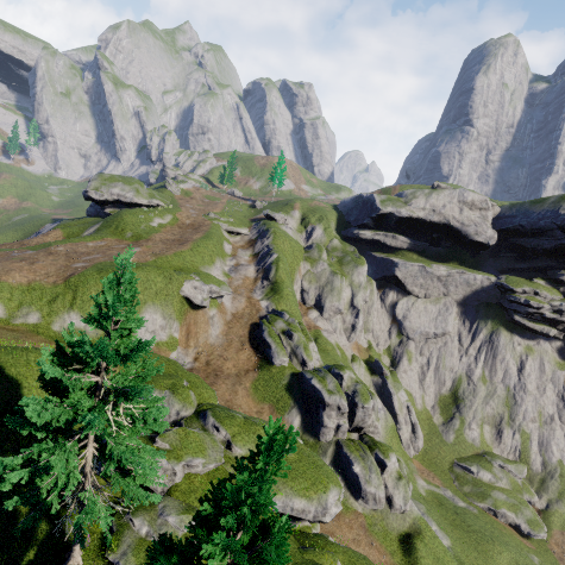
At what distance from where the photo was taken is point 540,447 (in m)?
59.4

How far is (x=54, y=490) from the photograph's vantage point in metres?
12.7

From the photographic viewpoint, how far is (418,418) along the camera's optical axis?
60.2 m

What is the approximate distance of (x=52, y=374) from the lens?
1190cm

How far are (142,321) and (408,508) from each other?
2866cm

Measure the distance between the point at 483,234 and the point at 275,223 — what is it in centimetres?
3380

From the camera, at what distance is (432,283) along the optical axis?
66.7 meters

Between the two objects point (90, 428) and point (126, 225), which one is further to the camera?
point (126, 225)

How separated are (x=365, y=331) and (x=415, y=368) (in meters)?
10.0

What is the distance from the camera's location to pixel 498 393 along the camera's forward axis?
6257 cm

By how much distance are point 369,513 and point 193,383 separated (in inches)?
695

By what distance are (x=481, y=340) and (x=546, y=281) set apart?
13.8 m

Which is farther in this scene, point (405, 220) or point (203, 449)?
point (405, 220)

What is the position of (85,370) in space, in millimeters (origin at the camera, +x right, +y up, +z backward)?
(-7261, -3226, -13293)

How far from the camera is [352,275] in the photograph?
2467 inches

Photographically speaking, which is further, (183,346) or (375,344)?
(375,344)

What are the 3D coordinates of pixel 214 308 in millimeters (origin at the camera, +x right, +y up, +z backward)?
(-7652, -2907, -41680)

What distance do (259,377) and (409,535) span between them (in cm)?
1743

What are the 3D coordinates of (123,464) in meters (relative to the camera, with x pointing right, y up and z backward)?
(-5.71, -6.49, -13.01)

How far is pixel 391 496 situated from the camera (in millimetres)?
31520

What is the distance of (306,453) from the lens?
2436 centimetres

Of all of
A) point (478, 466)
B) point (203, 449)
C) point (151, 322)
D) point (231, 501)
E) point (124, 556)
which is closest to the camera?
point (231, 501)

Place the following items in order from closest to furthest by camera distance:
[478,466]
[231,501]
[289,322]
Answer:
[231,501], [289,322], [478,466]
